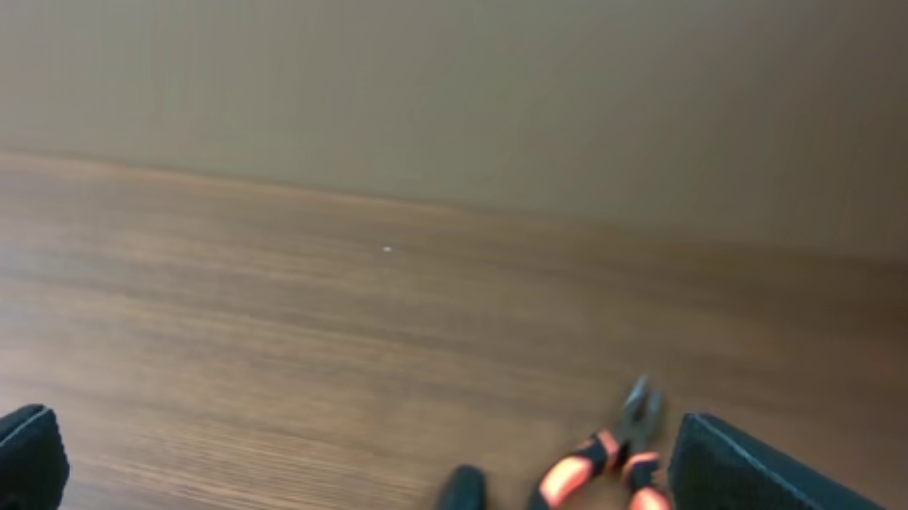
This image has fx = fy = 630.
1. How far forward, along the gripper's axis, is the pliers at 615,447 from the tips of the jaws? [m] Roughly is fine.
About 0.18 m.
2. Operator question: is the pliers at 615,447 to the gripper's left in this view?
no
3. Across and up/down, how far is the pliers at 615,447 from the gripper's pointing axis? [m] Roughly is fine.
0.13 m to the right, 0.18 m down.
